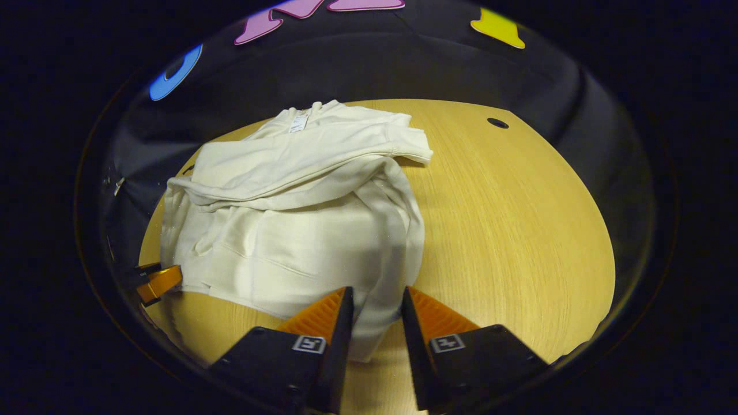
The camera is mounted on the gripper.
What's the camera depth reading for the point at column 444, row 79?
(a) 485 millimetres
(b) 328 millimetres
b
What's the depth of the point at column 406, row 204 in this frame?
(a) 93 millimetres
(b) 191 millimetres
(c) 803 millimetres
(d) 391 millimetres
b
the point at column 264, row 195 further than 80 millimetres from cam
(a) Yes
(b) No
a
